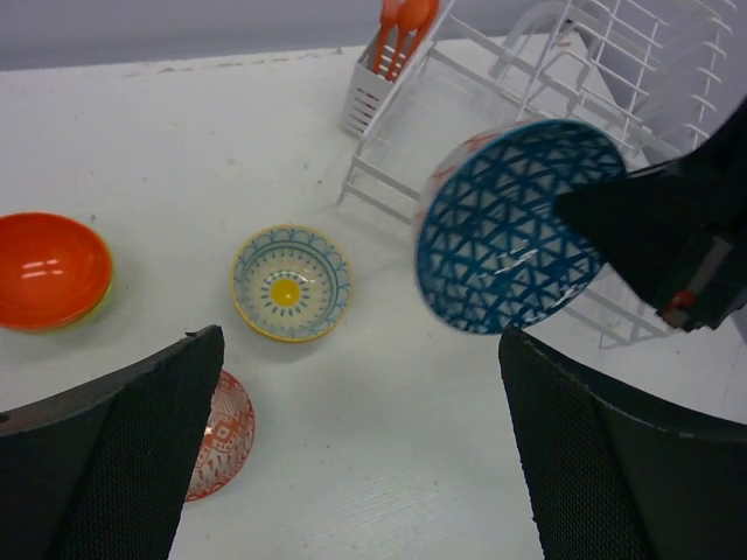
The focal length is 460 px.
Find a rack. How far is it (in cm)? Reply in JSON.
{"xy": [584, 70], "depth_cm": 74.5}
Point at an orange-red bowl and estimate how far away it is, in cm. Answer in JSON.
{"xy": [47, 268], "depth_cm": 42.7}
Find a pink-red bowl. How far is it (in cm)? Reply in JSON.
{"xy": [222, 432], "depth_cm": 44.1}
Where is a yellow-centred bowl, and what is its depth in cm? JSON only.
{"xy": [290, 282], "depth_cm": 49.5}
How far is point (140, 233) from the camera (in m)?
0.49
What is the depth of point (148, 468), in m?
0.10
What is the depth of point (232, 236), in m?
0.52
